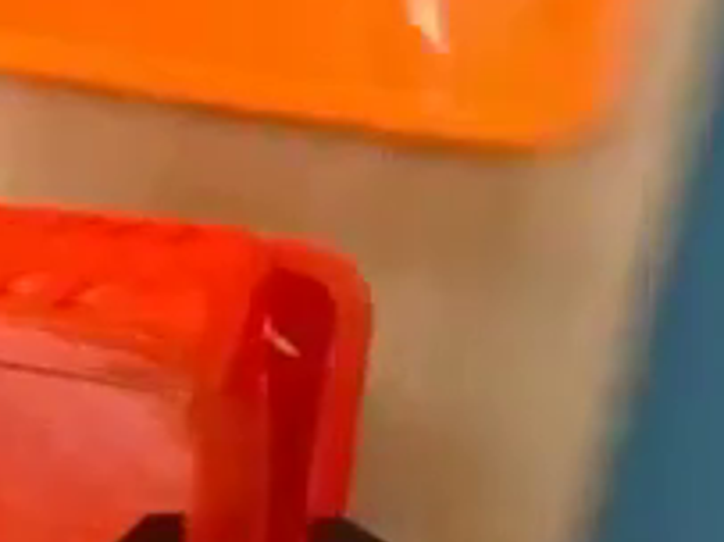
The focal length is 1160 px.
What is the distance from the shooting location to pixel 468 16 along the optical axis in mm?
240

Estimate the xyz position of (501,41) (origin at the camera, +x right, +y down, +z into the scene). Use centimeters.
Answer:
(2.5, -4.4, 23.8)

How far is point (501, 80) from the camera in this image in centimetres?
23.6

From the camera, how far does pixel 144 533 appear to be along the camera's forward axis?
0.316 ft

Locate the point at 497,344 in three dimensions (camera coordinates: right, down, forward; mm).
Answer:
(24, 14, 228)

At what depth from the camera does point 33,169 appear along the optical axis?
256 millimetres

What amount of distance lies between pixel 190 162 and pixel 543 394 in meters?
0.087

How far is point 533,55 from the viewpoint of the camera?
235mm

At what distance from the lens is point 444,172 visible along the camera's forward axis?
0.237m

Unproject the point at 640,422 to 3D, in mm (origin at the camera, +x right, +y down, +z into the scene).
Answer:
(59, 34, 265)

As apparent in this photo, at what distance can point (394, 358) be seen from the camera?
232 millimetres

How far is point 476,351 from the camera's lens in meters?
0.229

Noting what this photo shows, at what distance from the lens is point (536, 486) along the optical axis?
222 millimetres
